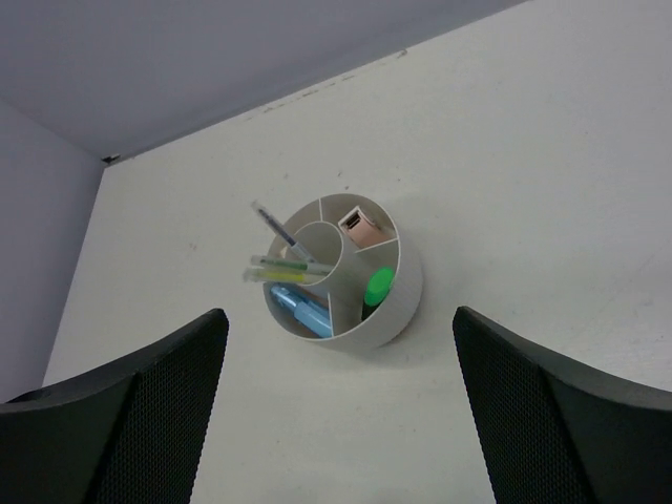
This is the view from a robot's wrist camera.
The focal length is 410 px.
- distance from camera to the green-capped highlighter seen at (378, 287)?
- 37.2 cm.
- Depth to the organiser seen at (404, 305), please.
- 38.0 cm.
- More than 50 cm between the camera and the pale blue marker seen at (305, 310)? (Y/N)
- N.
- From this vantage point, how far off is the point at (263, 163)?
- 63.1 cm.
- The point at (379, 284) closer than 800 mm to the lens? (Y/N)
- Y.
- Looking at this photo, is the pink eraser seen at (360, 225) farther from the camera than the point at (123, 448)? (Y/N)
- Y.
